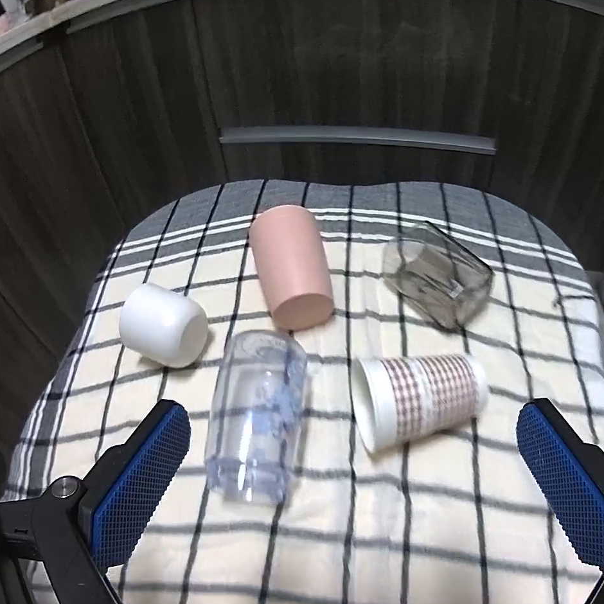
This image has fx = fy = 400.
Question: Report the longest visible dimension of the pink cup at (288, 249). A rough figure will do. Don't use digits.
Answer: Five inches

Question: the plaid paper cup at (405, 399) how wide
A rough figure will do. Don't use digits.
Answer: Two inches

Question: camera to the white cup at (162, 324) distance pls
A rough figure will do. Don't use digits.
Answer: Twelve inches

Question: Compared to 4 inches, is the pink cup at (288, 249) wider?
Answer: No

